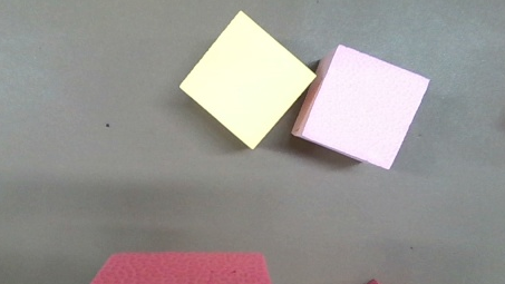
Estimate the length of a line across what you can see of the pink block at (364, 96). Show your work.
Physical span ≈ 6.1 cm
Edge pixels: (341, 154), (379, 59)
Apparent span = √((379 − 341)² + (154 − 59)²) = 102 px
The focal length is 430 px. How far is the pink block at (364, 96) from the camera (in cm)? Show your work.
Distance from the camera = focal length × physical span ÷ apparent span = 430 × 6.1 ÷ 102 = 25.7 cm
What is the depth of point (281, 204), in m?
0.337
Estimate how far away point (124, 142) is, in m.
0.342
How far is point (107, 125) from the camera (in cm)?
34.2
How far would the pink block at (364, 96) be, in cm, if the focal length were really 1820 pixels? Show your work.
Distance from the camera = focal length × physical span ÷ apparent span = 1820 × 6.1 ÷ 102 = 108.8 cm
